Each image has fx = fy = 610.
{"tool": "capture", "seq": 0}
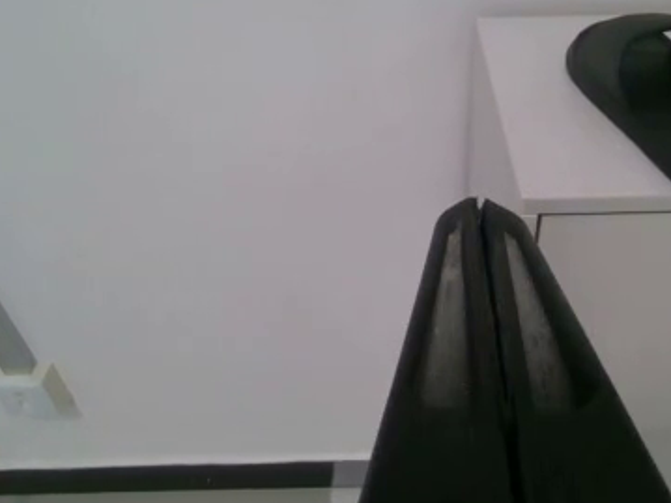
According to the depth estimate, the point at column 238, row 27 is 502 mm from the camera.
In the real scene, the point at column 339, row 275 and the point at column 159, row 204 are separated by 187 mm, point to point.
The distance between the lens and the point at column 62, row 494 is 934 mm.
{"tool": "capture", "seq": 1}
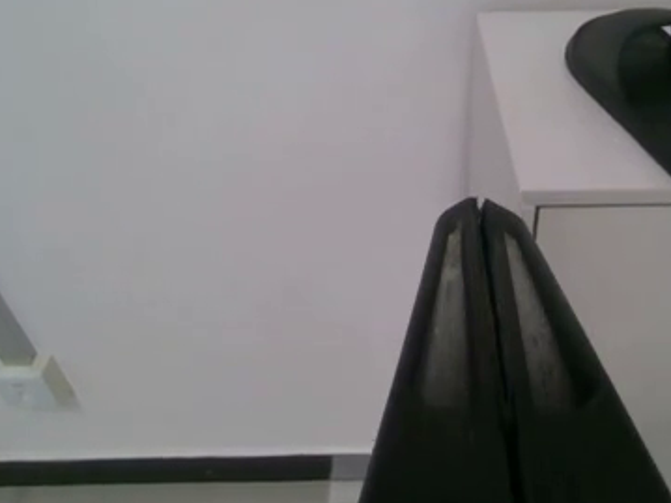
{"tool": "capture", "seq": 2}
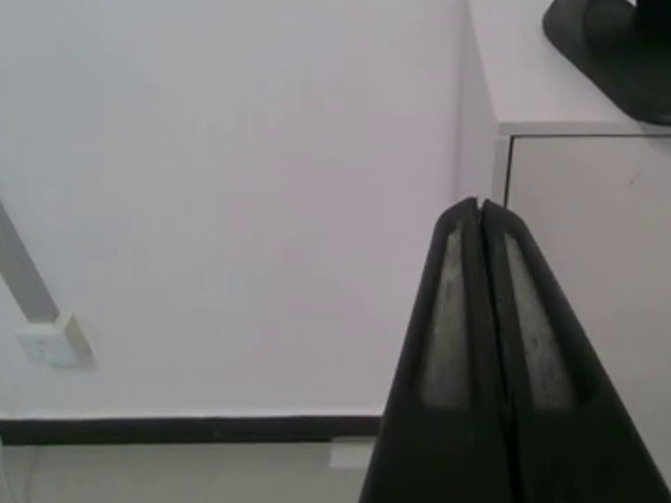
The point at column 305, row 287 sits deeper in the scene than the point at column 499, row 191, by 417 mm.
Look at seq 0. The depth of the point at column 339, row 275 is 650 mm.
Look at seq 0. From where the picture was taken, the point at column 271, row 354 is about 736 mm away.
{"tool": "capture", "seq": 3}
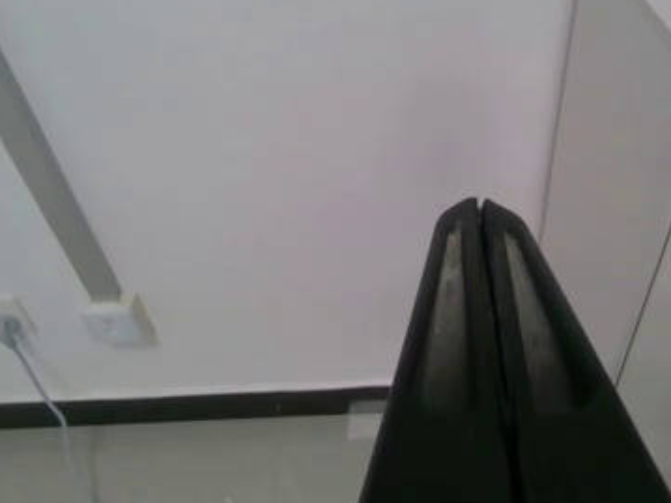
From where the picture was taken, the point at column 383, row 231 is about 683 mm away.
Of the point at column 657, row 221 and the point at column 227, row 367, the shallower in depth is the point at column 657, row 221.
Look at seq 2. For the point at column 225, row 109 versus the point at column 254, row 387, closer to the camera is the point at column 225, row 109.
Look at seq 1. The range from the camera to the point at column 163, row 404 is 823 mm.
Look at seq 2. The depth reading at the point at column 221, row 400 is 921 mm.
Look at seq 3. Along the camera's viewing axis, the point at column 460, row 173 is 624 mm out.
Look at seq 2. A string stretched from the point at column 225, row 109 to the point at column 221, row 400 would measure 464 mm.
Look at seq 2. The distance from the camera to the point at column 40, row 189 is 709 mm.
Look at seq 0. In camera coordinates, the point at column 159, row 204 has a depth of 613 mm.
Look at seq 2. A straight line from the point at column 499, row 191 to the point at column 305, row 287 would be 444 mm long.
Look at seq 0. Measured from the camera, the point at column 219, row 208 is 609 mm away.
